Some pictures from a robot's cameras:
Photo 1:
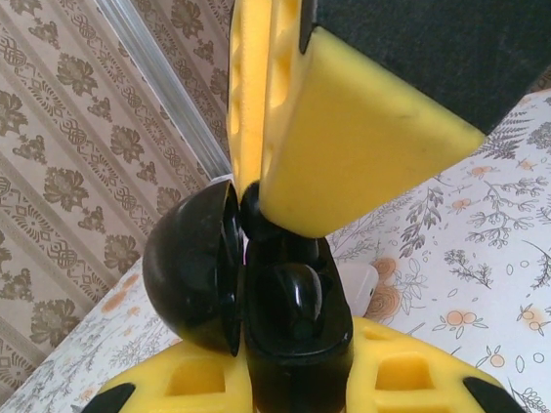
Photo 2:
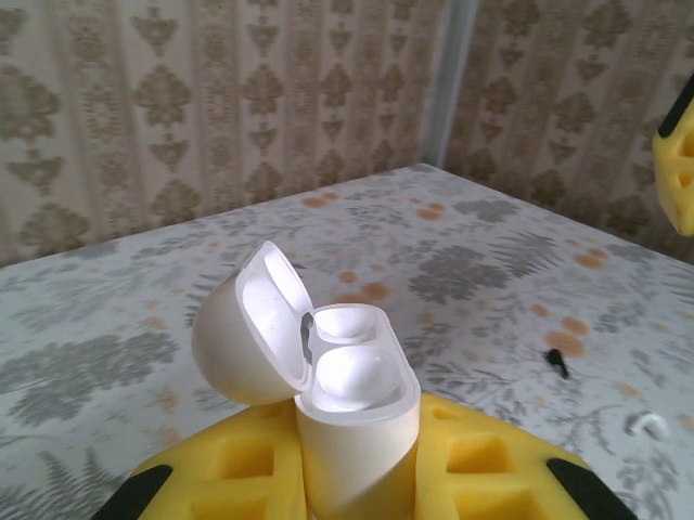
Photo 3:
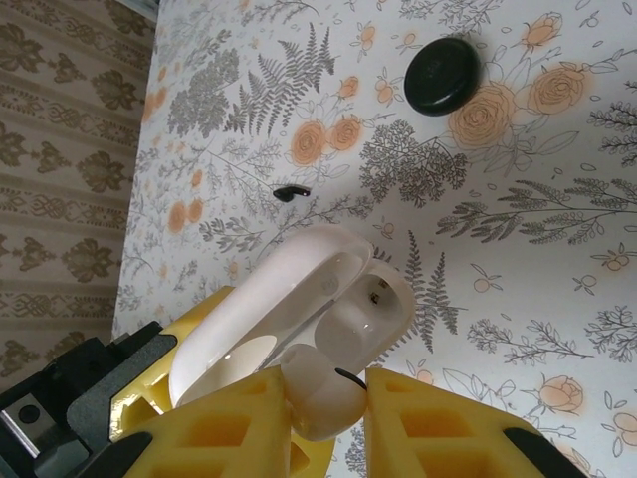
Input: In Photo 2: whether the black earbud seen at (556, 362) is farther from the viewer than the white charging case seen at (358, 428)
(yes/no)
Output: Yes.
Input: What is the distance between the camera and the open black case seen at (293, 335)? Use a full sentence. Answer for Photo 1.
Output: In camera coordinates, the open black case seen at (293, 335) has a depth of 64 millimetres.
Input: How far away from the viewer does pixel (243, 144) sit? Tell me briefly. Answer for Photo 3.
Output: By my estimate, pixel (243, 144) is 401 millimetres from the camera.
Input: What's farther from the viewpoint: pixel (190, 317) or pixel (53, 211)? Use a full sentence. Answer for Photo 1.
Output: Of pixel (190, 317) and pixel (53, 211), the one sitting further away is pixel (53, 211).
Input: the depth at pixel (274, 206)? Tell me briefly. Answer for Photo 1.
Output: Pixel (274, 206) appears at a camera distance of 76 millimetres.
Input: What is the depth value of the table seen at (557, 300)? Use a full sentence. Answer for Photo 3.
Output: The camera is separated from the table seen at (557, 300) by 197 millimetres.
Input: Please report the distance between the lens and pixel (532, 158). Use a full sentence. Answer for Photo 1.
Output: Relative to the camera, pixel (532, 158) sits at a depth of 371 millimetres.
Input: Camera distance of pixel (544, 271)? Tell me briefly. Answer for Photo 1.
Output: Measured from the camera, pixel (544, 271) is 265 millimetres away.
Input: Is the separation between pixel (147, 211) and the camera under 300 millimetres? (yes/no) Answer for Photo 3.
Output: No.
